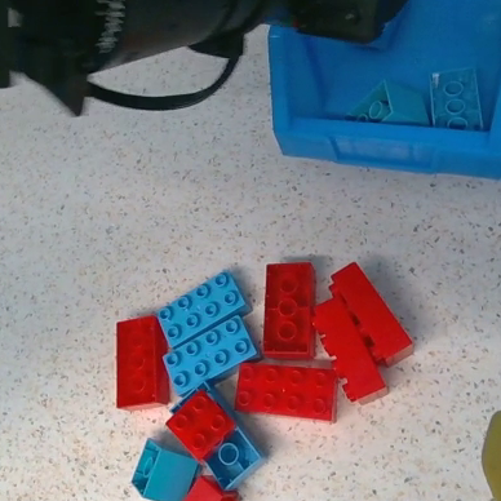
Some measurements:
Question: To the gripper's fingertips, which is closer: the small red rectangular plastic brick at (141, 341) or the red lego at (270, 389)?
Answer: red lego

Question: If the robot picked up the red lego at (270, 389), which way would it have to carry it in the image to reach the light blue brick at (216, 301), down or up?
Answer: up

